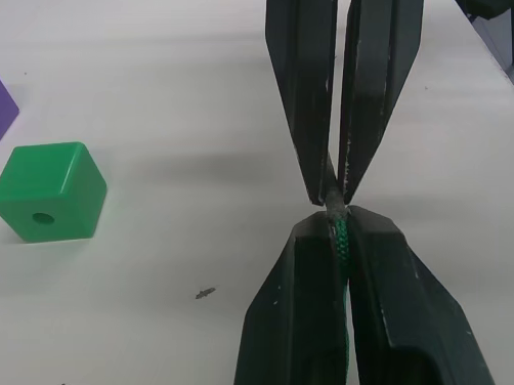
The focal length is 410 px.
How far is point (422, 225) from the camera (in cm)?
16.6
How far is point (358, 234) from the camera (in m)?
0.08
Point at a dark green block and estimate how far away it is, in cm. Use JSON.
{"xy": [49, 191], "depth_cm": 14.7}
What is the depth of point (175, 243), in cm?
16.3
